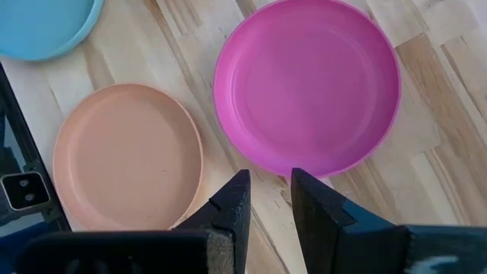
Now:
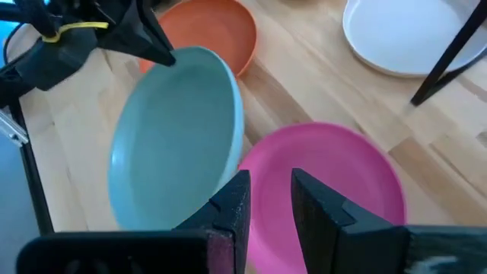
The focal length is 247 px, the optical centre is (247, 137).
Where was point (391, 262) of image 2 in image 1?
on the gripper
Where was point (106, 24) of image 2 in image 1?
out of view
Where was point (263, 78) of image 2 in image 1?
out of view
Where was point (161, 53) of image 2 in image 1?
out of view
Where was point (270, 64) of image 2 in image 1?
out of view
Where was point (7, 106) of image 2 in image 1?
out of view
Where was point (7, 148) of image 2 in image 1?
out of view
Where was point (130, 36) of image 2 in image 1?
moved
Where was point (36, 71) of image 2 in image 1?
moved
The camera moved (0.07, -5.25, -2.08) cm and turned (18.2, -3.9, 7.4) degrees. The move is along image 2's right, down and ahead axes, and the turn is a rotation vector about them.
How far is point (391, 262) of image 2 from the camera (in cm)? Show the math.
In image 1: it moves with the camera, so can't triangulate
Estimated depth ≈ 4.2 cm
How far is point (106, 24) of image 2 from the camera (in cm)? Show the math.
In image 1: out of view, so can't triangulate
Estimated depth ≈ 19.1 cm
